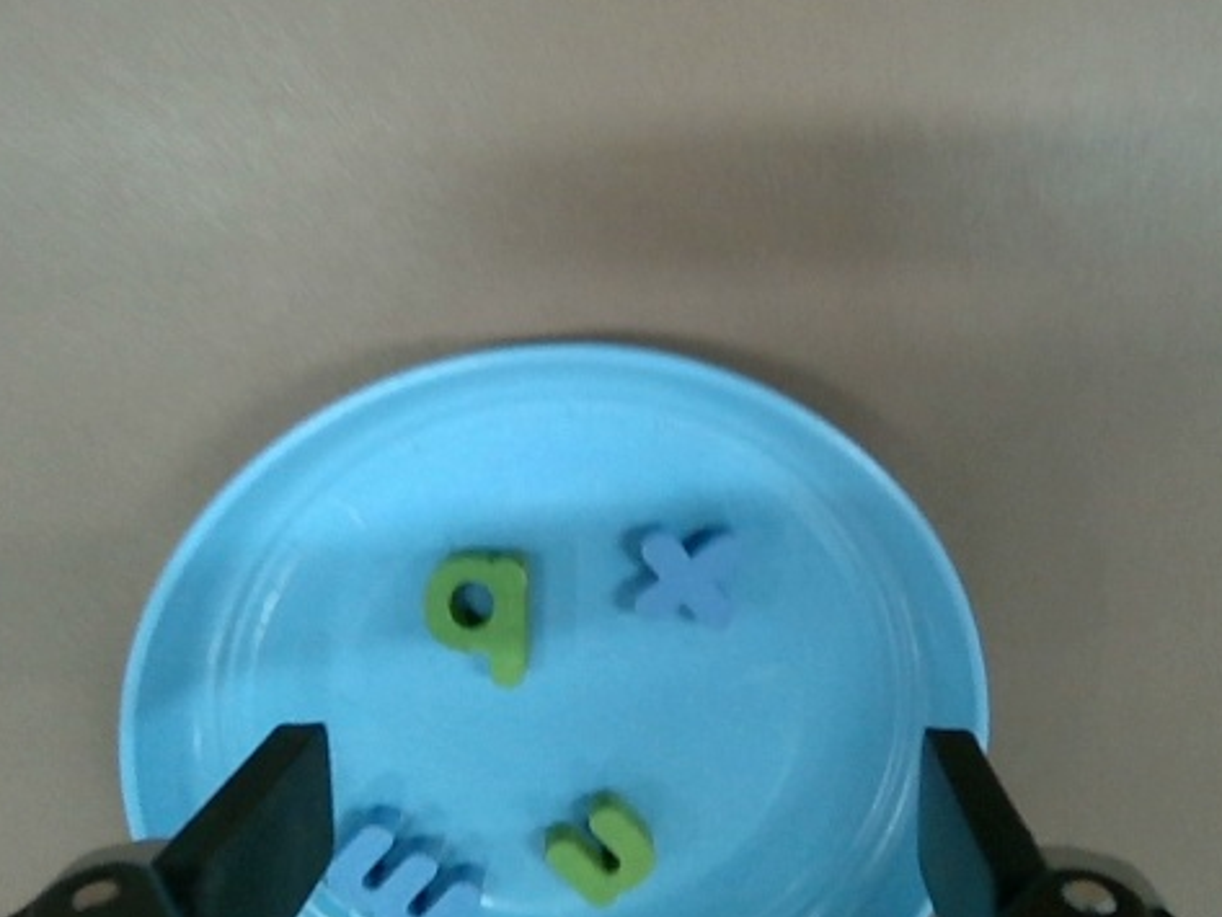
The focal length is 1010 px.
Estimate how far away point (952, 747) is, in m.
0.140
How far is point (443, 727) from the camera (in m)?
0.250
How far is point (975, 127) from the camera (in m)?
0.237
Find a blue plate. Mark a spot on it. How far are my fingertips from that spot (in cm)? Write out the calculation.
Where the fingertips would meet: at (624, 784), depth ~ 16.4 cm
Blue plate: at (758, 737), depth ~ 26.0 cm
Ahead = object depth - fingertip depth = 26.0 - 16.4 = 9.6 cm
Right of the fingertips ~ 2.9 cm
Down from the fingertips ~ 2.4 cm
Distance = sqrt(ahead**2 + right**2 + down**2) = sqrt(9.6**2 + 2.9**2 + 2.4**2) = 10.3 cm
